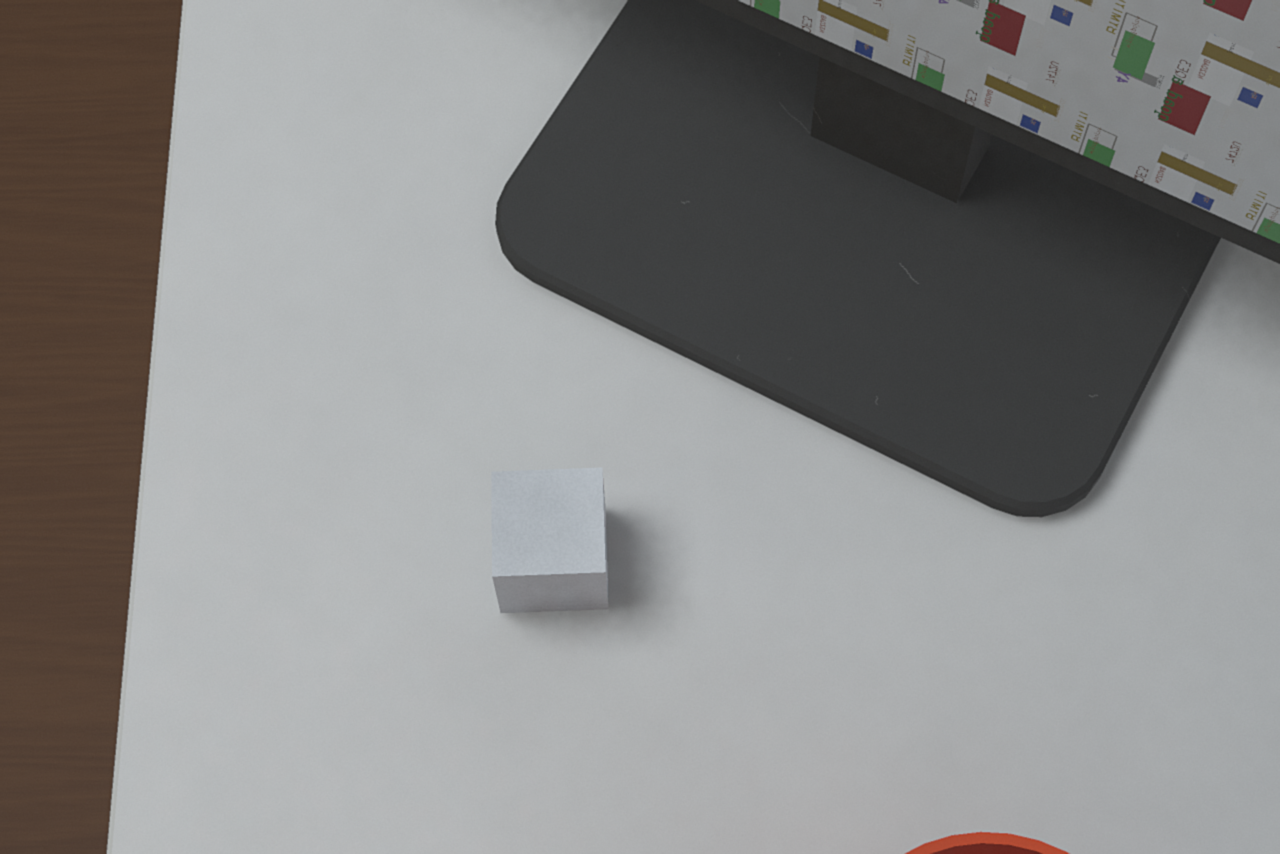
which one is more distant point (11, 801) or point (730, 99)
point (11, 801)
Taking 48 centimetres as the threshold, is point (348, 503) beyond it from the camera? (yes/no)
yes
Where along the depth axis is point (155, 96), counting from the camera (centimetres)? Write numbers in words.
one hundred seventy-six centimetres
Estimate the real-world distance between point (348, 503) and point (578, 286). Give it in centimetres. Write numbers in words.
ten centimetres
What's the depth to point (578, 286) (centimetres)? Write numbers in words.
sixty-nine centimetres
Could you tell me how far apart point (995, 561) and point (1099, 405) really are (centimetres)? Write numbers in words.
six centimetres
